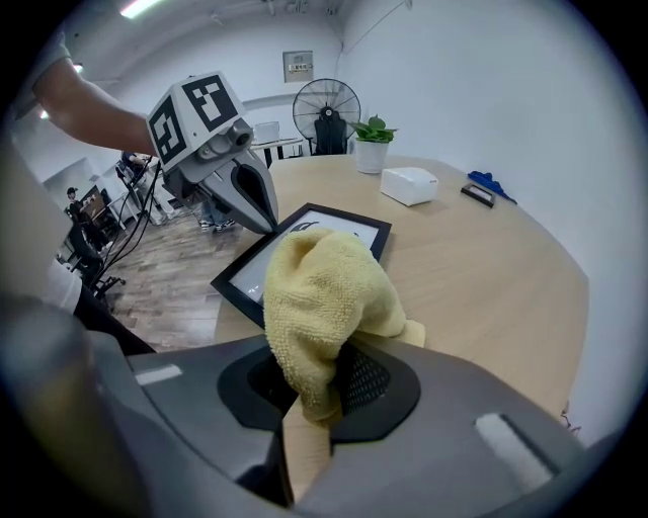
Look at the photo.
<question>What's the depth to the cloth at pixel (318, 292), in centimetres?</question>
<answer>Roughly 7.2 cm from the viewpoint.</answer>
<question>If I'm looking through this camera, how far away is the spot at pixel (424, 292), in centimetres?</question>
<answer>Looks like 14.6 cm.</answer>
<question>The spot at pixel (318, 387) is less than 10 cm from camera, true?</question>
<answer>yes</answer>
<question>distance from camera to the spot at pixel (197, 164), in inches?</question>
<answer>It's roughly 4.3 in from the lens.</answer>
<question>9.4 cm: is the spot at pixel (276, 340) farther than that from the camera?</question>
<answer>no</answer>
